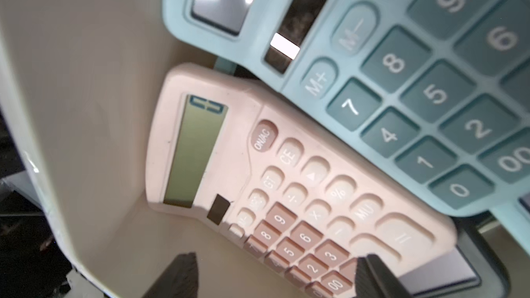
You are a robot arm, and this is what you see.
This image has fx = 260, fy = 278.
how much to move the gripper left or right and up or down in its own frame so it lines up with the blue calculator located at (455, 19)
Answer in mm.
Right by 48 mm / up by 79 mm.
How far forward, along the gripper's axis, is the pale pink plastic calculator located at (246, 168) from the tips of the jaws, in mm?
Approx. 49 mm.
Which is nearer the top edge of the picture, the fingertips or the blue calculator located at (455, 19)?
The blue calculator located at (455, 19).
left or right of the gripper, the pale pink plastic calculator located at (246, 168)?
Left.
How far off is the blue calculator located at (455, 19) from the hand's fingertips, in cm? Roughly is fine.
Approx. 9 cm.
